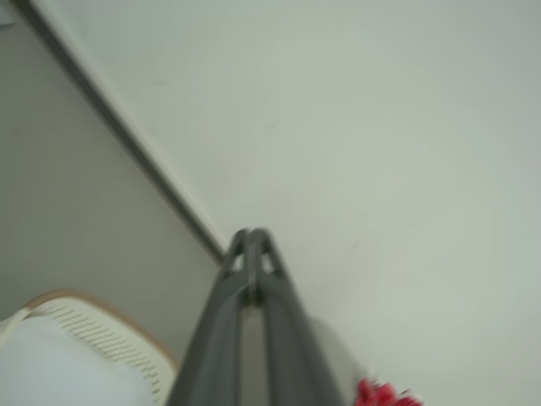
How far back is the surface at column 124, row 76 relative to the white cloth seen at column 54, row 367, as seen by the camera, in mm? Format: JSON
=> {"result_mm": 255}
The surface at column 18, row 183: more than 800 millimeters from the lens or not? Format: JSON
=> {"result": false}
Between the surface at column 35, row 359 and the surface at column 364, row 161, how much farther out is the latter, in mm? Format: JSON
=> {"result_mm": 344}
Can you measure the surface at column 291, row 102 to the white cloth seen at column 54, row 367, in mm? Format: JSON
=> {"result_mm": 649}
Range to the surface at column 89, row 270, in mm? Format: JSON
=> {"result_mm": 503}
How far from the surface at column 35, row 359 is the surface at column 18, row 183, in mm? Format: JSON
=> {"result_mm": 298}
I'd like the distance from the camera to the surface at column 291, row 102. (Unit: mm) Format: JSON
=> {"result_mm": 622}
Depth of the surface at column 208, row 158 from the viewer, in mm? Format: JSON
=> {"result_mm": 713}
